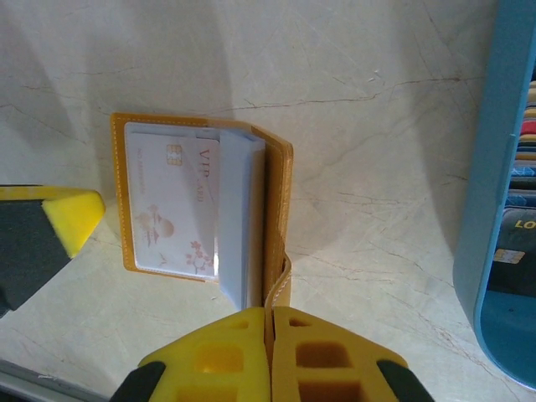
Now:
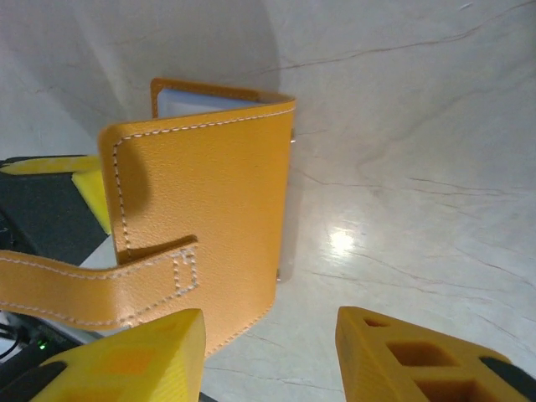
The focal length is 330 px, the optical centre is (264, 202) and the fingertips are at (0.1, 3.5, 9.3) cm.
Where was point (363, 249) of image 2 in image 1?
[305, 249]
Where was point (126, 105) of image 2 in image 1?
[92, 128]
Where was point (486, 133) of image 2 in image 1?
[387, 162]
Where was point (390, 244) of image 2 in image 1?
[325, 244]
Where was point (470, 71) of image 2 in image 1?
[376, 120]
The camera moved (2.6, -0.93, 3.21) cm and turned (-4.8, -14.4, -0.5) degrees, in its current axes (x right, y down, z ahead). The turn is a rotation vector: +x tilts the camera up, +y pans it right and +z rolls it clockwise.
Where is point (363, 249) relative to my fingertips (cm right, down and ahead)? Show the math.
In image 1: (305, 249)
Lens distortion: small
With the camera's turn undone = (305, 249) rotated by (4.8, 14.4, 0.5) degrees = (393, 224)
Disparity in x = 393 − 363 = 30 px
Pixels from centre = 393 − 264 = 129 px
Depth = (focal length × move right − pixels from centre × move ahead) ÷ disparity = (330 × 2.6 − 129 × 3.21) ÷ 30 = (858 − 414.09) ÷ 30 = 443.91 ÷ 30 = 14.8 cm
Right of the camera = (x − centre x) × depth ÷ focal length = (363 − 264) × 14.8 ÷ 330 = 4.4 cm
Down from the camera = (y − centre y) × depth ÷ focal length = (249 − 202) × 14.8 ÷ 330 = 2.1 cm
From the fingertips = (right, down, depth) − fingertips = (4.4, 2.1, 14.8) − (0.1, 3.5, 9.3) = (4.3, -1.4, 5.5) cm
Is that point where the fingertips would close? no
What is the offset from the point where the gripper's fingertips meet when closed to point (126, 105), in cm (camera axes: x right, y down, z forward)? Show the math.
In image 1: (92, 128)
Lens distortion: small
With the camera's turn undone = (92, 128) rotated by (4.8, 14.4, 0.5) degrees = (185, 105)
Disparity in x = 185 − 126 = 59 px
Pixels from centre = 185 − 264 = -79 px
Depth = (focal length × move right − pixels from centre × move ahead) ÷ disparity = (330 × 2.6 − (-79) × 3.21) ÷ 59 = (858 − (-253.59)) ÷ 59 = 1111.59 ÷ 59 = 18.8 cm
Right of the camera = (x − centre x) × depth ÷ focal length = (126 − 264) × 18.8 ÷ 330 = -7.9 cm
Down from the camera = (y − centre y) × depth ÷ focal length = (105 − 202) × 18.8 ÷ 330 = -5.5 cm
From the fingertips = (right, down, depth) − fingertips = (-7.9, -5.5, 18.8) − (0.1, 3.5, 9.3) = (-8.0, -9.0, 9.5) cm
Is that point where the fingertips would close? no
